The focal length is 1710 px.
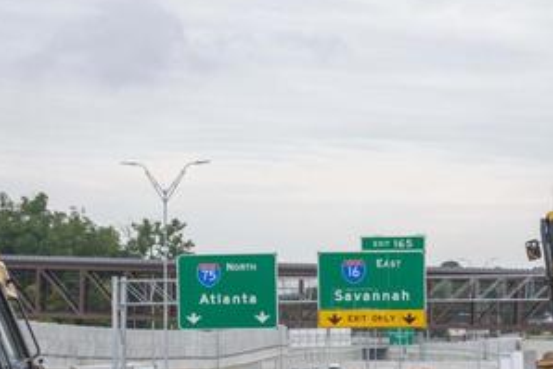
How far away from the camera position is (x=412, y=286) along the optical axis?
221ft

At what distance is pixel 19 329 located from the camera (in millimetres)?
14334

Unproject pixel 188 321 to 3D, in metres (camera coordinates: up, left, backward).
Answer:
(-4.95, 3.18, -61.52)

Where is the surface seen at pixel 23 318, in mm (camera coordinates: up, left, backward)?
(-1145, 2170, -14658)

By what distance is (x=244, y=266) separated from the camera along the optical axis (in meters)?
61.1

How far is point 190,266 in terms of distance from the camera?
61.5 meters

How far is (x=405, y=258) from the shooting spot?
221ft

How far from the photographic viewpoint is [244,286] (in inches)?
2404

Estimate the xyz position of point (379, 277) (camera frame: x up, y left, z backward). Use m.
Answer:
(-3.67, -4.07, -67.45)

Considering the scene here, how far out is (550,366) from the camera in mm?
24078

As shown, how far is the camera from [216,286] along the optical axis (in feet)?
201

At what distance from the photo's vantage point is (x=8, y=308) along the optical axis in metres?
14.2
